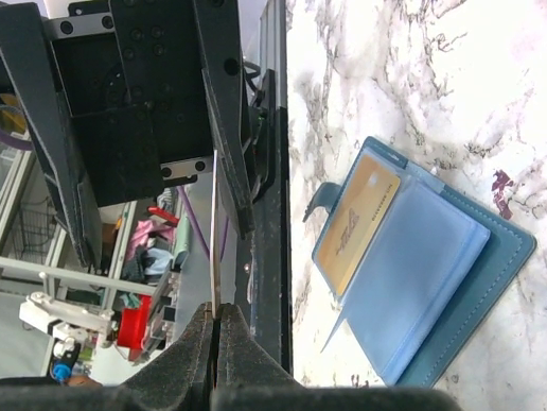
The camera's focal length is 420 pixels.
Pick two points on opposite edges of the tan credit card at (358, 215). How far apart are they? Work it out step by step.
Real size ≈ 8.7 cm
Opposite edges: (327, 278), (383, 166)
Size in the image = √((383 − 327)² + (278 − 166)²) = 125 px
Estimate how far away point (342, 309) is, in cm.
28.8
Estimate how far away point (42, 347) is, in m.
2.510
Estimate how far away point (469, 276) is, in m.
0.185
